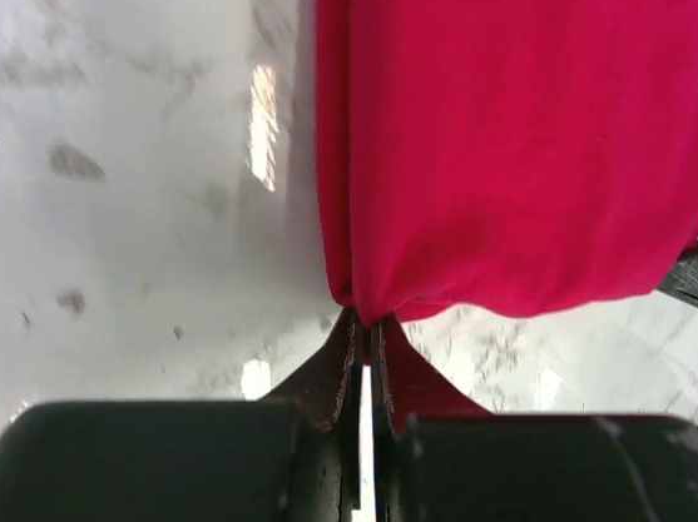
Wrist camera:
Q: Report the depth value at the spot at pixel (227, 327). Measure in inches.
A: Depth: 5.6 in.
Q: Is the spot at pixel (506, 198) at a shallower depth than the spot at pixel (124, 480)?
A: no
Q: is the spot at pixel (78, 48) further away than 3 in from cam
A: yes
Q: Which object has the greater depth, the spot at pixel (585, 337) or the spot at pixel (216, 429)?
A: I think the spot at pixel (585, 337).
